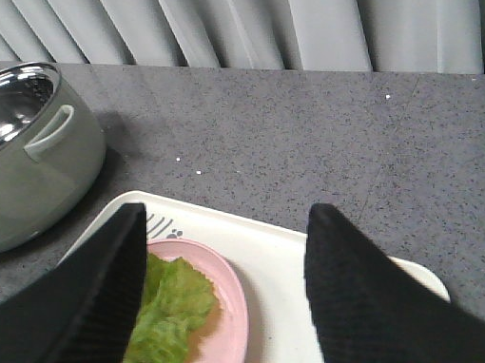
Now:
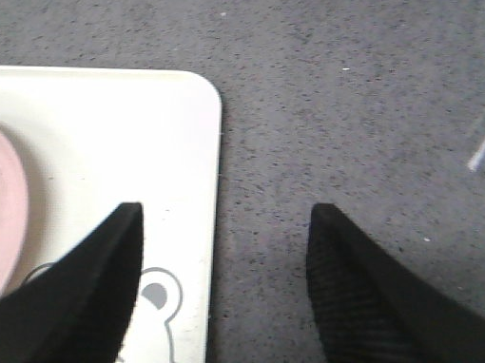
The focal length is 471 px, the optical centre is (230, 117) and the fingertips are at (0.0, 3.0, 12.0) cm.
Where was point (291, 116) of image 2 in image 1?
out of view
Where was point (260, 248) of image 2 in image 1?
out of view
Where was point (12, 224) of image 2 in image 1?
[231, 362]
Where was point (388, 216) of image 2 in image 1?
out of view
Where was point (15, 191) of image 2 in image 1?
[238, 338]
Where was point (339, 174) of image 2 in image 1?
out of view
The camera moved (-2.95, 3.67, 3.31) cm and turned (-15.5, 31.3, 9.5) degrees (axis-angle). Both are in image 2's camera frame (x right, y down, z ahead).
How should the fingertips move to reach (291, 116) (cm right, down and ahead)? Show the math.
Same point in image 1: out of view, so can't triangulate
Depth ≈ 36.3 cm
Right of the camera = (x - centre x) · depth / focal length = (291 - 230) · 36.3 / 471 = 4.7 cm
Down from the camera = (y - centre y) · depth / focal length = (116 - 117) · 36.3 / 471 = -0.1 cm
From the fingertips = (right, down, depth) - fingertips = (4.7, -0.1, 36.3) - (0.0, 3.0, 12.0) = (4.7, -3.1, 24.3) cm
Would the fingertips close on that exact spot? no
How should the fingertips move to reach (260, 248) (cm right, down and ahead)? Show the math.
Same point in image 1: out of view, so can't triangulate
Depth ≈ 31.1 cm
Right of the camera = (x - centre x) · depth / focal length = (260 - 230) · 31.1 / 471 = 2.0 cm
Down from the camera = (y - centre y) · depth / focal length = (248 - 117) · 31.1 / 471 = 8.6 cm
From the fingertips = (right, down, depth) - fingertips = (2.0, 8.6, 31.1) - (0.0, 3.0, 12.0) = (2.0, 5.6, 19.1) cm
Would the fingertips close on that exact spot? no
